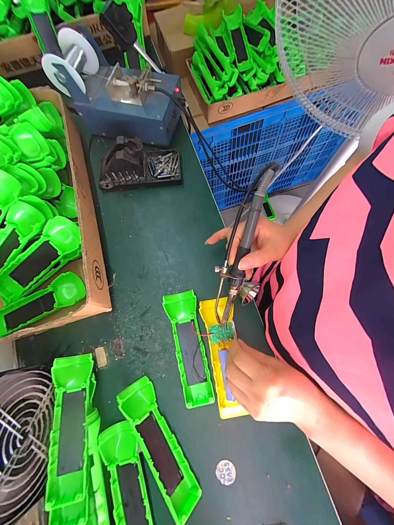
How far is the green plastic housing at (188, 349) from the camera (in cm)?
32.7
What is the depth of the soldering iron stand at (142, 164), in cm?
39.8
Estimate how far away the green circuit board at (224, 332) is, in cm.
31.5
